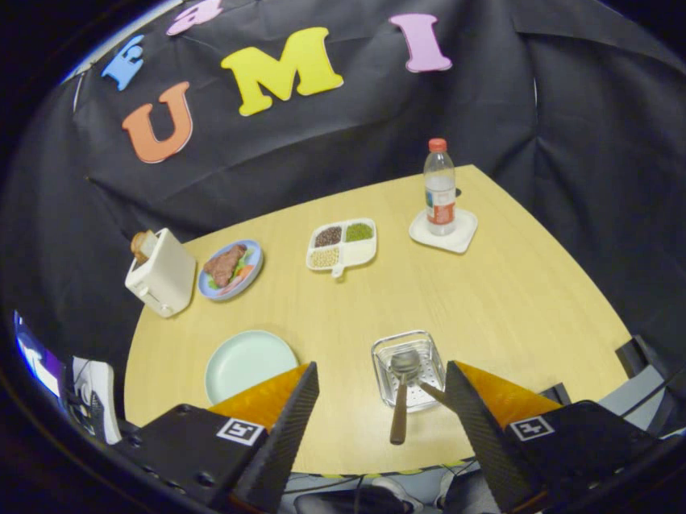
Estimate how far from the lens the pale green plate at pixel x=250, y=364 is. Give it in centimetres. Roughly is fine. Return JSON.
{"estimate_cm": 41}
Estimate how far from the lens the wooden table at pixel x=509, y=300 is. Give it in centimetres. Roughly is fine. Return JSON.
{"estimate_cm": 35}
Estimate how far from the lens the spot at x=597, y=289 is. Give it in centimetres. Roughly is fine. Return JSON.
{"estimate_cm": 28}
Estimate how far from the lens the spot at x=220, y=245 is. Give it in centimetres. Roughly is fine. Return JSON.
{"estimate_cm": 78}
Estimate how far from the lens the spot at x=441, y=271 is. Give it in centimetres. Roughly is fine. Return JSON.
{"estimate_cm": 45}
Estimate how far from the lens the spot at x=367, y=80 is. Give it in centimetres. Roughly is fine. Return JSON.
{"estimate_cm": 64}
